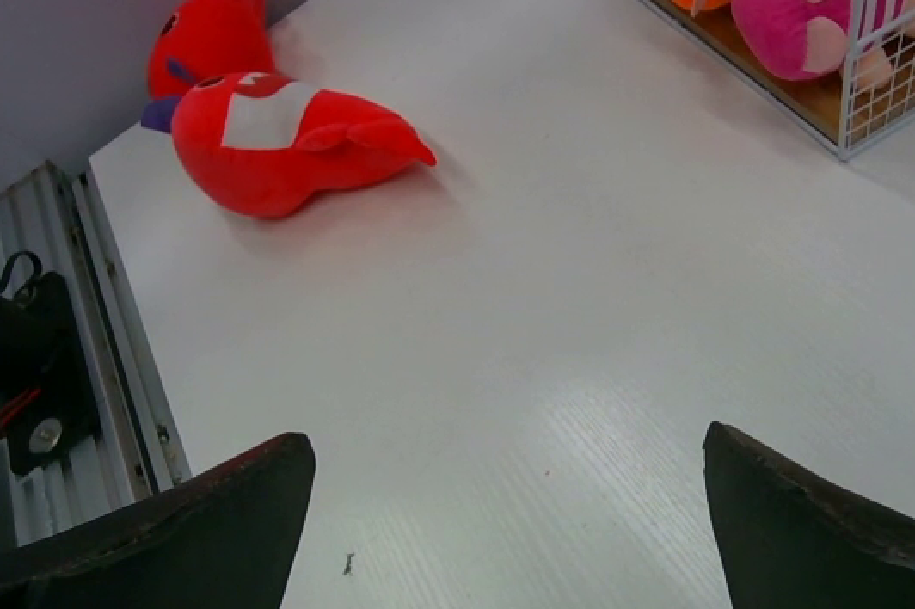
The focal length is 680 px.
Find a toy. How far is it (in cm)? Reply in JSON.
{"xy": [214, 33], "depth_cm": 55.6}
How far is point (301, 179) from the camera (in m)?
0.500
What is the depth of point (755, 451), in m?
0.122
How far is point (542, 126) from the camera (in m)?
0.504
